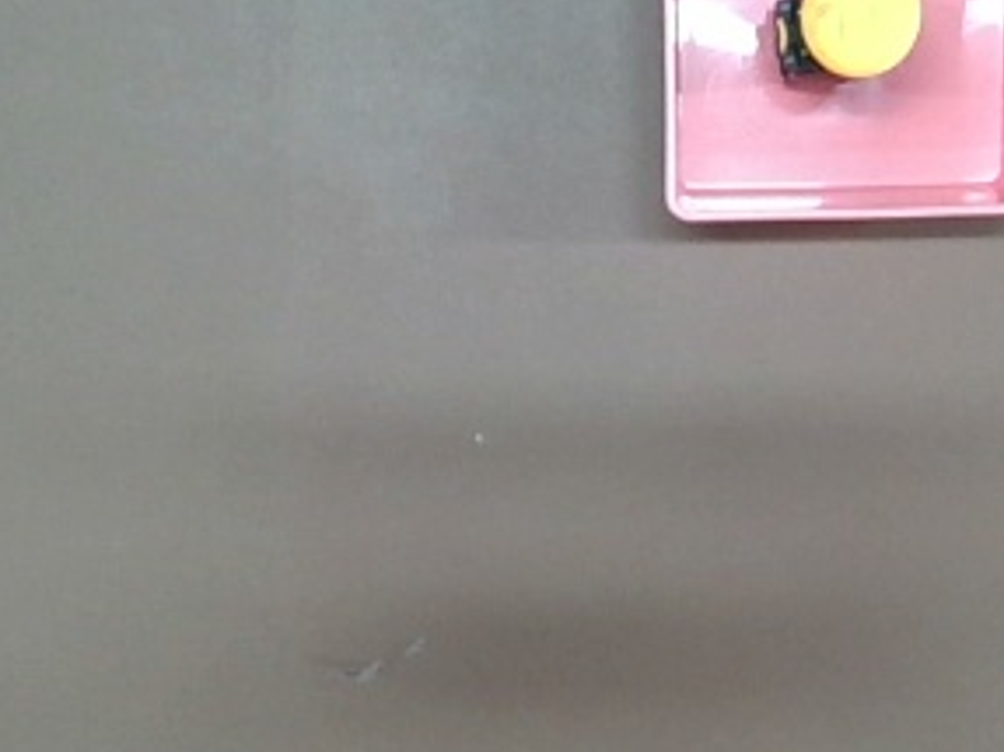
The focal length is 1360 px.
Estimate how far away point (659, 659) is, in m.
0.562
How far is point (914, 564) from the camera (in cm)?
55.6
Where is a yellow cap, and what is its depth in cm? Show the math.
Position in the image: (865, 8)
Endpoints: (799, 15), (921, 15)
Size in pixels = 921 − 799 = 122 px
Actual size ≈ 4.0 cm
Depth = focal length × actual size / size in pixels = 1360 × 4.0 / 122 = 44.6 cm
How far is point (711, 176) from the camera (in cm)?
52.3
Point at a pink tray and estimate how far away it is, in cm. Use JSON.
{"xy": [974, 131], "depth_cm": 52.1}
